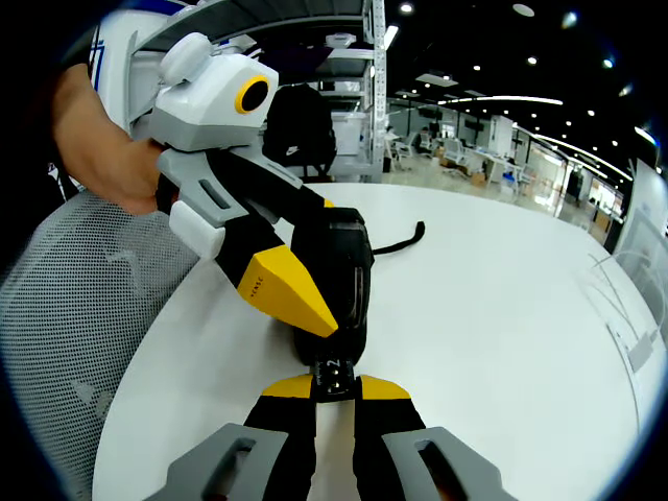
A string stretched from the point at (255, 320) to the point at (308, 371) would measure 6.3 cm.
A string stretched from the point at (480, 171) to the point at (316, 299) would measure 462.4 cm.
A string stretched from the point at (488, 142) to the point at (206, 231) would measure 586.0 cm.
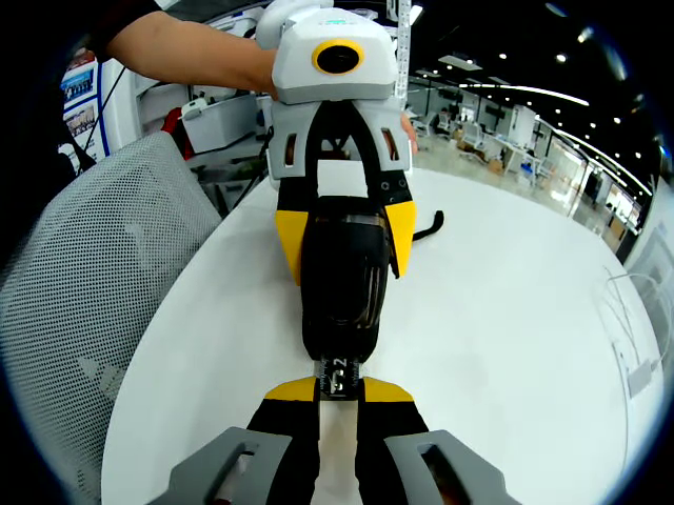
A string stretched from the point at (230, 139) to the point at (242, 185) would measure 32.0 cm.
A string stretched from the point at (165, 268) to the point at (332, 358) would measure 20.9 cm.
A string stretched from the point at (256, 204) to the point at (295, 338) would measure 21.5 cm.
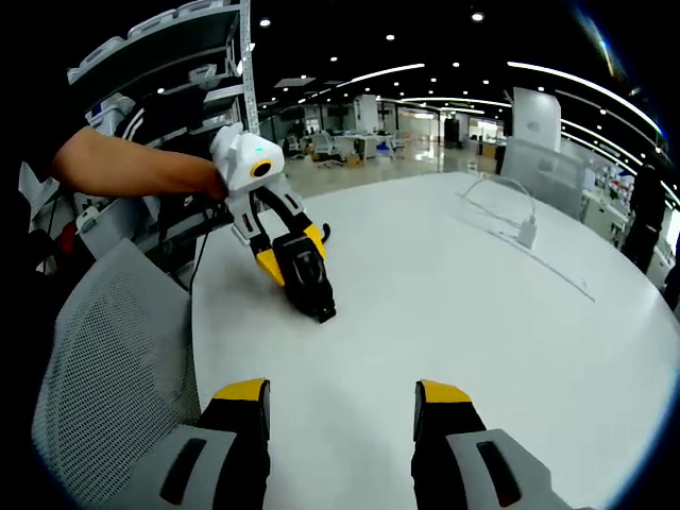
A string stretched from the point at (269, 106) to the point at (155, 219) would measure 477.1 cm.
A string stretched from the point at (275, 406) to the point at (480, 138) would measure 585.8 cm.
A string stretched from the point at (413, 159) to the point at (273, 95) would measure 356.2 cm.
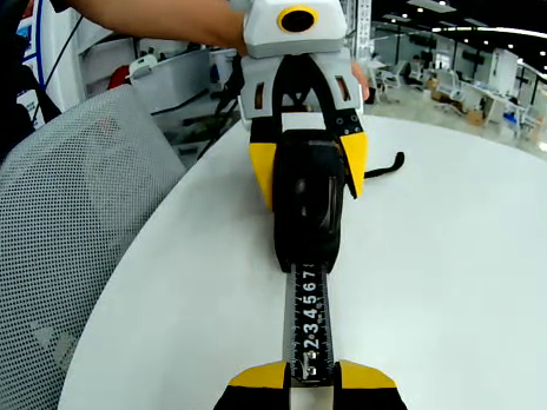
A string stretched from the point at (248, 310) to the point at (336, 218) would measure 8.4 cm.
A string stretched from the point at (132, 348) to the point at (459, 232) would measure 29.5 cm.
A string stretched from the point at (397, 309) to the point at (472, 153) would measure 38.9 cm.
